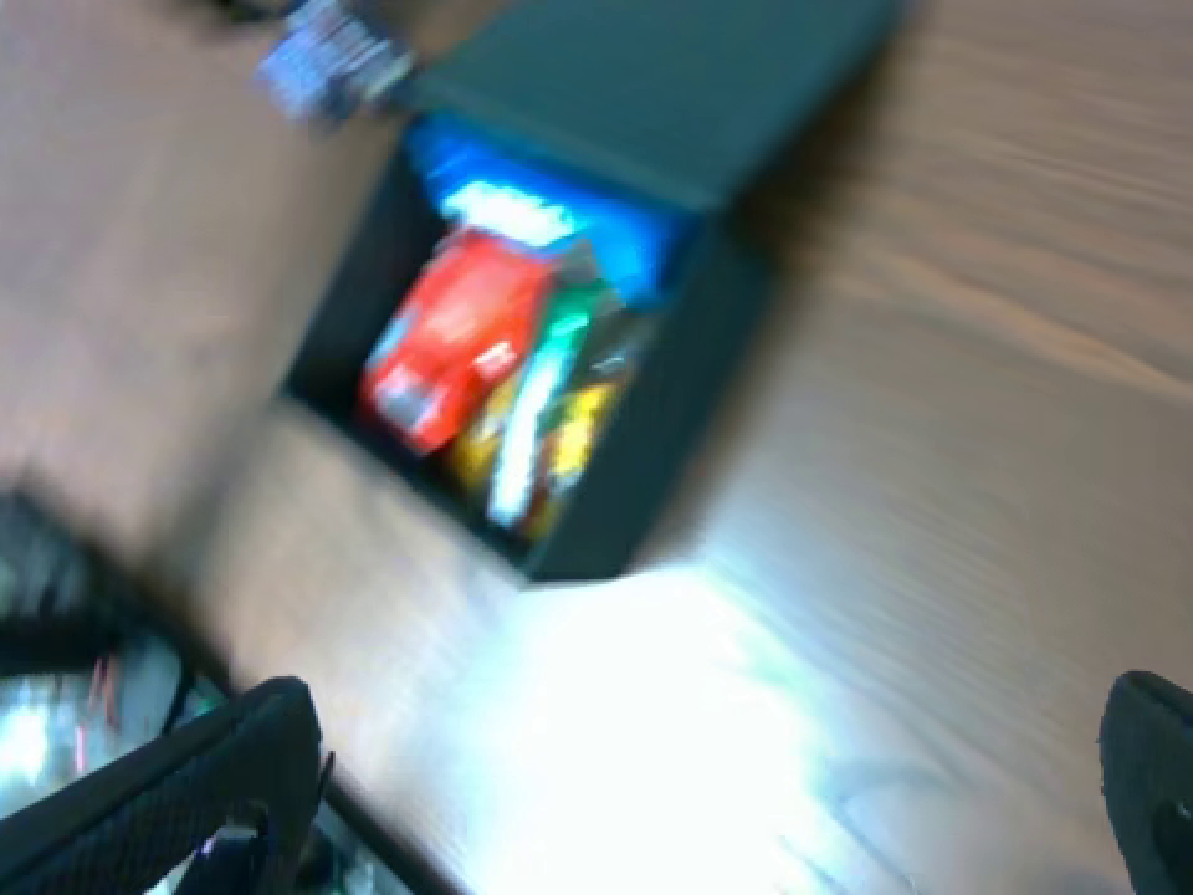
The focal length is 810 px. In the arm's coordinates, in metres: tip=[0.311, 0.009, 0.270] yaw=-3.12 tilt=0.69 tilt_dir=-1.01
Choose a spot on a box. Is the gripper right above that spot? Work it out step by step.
Box: at (642, 98)
Where the gripper would land: (956, 615)
Offset right in the image ≈ -0.125 m
Offset up in the image ≈ 0.236 m
Image right, in the arm's axes = (cos(yaw), sin(yaw)) = (cos(-3.12), sin(-3.12)) = (-1.000, -0.022)
Image up, in the arm's axes = (-sin(yaw), cos(yaw)) = (0.022, -1.000)
Move = offset right · image right + offset up · image up = -0.125 · (-1.000, -0.022) + 0.236 · (0.022, -1.000) = (0.130, -0.233) m
Target = tip + move = (0.311, 0.009) + (0.130, -0.233) = (0.441, -0.224) m
Length of the move = √(0.130² + (-0.233)²) = 0.267 m
Lined up (within 0.02 m)? 0.267 ≥ 0.02, so no
